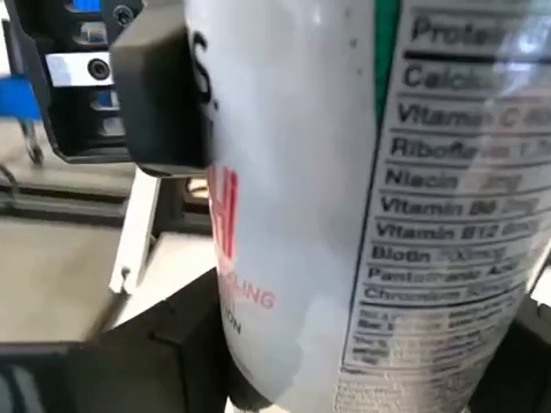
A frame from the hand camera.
Which object has the greater depth, the point at (207, 311) or the point at (278, 131)?
Options: the point at (207, 311) | the point at (278, 131)
Answer: the point at (207, 311)
If I'm looking through this camera, how far away is the point at (336, 339)?
Options: 5.8 centimeters | 3.1 centimeters
Answer: 5.8 centimeters
Which of the point at (37, 326) and the point at (522, 231) is at the greater distance from the camera?
Options: the point at (522, 231) | the point at (37, 326)
Answer: the point at (37, 326)
Check if the point at (255, 287) is closer to camera than the point at (148, 283).
Options: No | Yes
Answer: Yes
Taking depth into account, what's the distance between the point at (148, 283) and the point at (37, 326)?
Options: 19.2 centimeters | 13.2 centimeters | 9.1 centimeters
Answer: 9.1 centimeters
From the point at (522, 231), how far is the point at (278, 131)?
Options: 1.3 centimeters | 2.2 centimeters | 3.7 centimeters
Answer: 3.7 centimeters
